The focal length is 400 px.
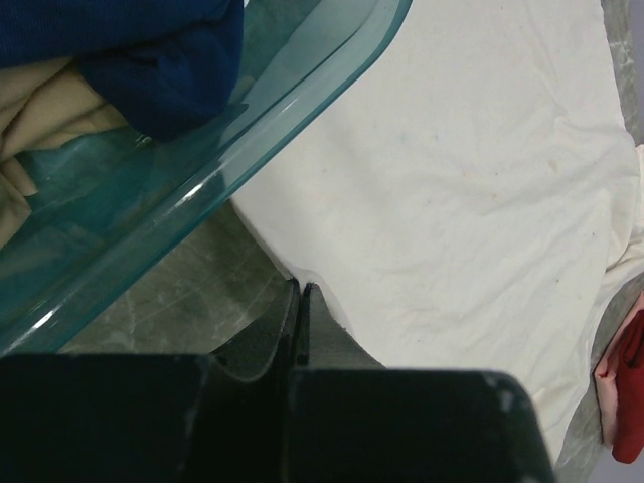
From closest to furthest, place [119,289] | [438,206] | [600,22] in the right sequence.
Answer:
[119,289] < [438,206] < [600,22]

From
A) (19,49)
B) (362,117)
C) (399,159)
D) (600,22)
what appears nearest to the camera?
(19,49)

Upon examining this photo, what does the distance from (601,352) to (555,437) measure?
173mm

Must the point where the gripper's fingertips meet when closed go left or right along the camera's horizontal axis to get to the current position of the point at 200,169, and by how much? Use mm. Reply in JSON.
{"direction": "left", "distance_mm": 33}

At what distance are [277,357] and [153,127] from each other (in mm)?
110

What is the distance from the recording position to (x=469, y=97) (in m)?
0.315

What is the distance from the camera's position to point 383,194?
0.944 ft

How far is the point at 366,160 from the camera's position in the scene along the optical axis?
0.272m

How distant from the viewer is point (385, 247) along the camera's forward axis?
11.81 inches

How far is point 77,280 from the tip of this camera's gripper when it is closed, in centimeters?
7.5

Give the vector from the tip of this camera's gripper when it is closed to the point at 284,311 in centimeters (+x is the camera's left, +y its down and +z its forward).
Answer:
(0.4, 0.1, -4.0)

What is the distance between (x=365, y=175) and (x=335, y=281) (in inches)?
3.01

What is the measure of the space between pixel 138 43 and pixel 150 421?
13.5 cm

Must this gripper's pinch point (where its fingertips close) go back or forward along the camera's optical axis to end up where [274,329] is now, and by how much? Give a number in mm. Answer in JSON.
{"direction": "back", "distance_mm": 54}

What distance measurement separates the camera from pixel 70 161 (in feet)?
0.570

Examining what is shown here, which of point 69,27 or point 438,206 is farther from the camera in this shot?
point 438,206

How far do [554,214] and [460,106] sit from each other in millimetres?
203

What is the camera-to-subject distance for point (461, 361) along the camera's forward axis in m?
0.384

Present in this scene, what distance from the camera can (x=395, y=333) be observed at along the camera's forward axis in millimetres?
324

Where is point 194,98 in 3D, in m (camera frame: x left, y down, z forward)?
(0.046, -0.053, 0.143)

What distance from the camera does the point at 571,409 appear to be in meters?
0.536

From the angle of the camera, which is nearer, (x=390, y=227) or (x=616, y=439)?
(x=390, y=227)

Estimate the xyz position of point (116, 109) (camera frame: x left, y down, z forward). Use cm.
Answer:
(7.4, -4.9, 14.1)

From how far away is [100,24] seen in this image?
0.369 ft

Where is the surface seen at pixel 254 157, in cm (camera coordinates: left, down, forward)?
(2.3, -3.0, 13.6)

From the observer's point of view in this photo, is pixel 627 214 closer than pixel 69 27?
No

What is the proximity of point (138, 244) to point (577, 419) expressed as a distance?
0.741 metres
